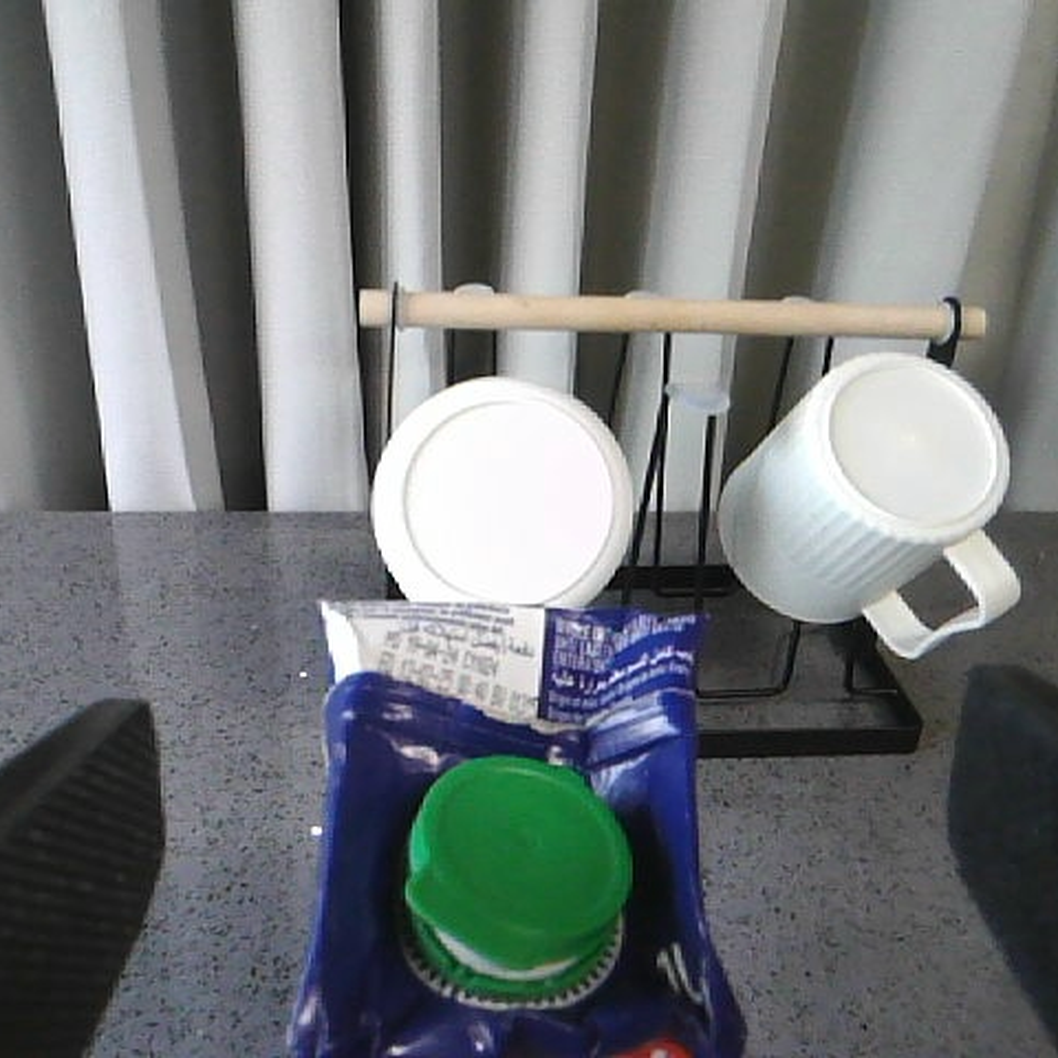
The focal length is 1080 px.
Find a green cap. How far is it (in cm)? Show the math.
Pixel: (516, 849)
Opposite edges: (411, 839), (630, 890)
Span in pixels = sqrt((630 - 411)^2 + (890 - 839)^2) = 225 px
True span ≈ 3.0 cm
Distance = focal length * true span / span in pixels = 1080 * 3.0 / 225 = 14.4 cm
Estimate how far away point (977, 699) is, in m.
0.10
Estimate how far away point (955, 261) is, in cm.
57.0
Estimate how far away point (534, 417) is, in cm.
35.5
